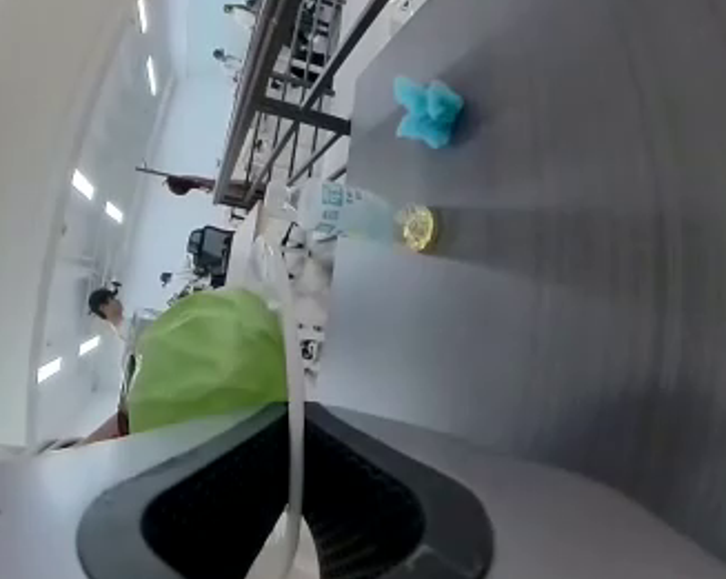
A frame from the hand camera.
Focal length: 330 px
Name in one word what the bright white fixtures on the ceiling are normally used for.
Lighting
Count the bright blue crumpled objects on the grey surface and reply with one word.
One
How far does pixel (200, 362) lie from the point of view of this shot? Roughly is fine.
It's about 10 cm away.
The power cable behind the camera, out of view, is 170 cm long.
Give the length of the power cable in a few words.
170 cm
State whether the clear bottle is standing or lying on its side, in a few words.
Standing upright
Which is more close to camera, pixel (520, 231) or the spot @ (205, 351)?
The nearer one is the spot @ (205, 351).
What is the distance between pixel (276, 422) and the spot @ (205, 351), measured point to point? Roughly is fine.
Around 3 cm, point to point.
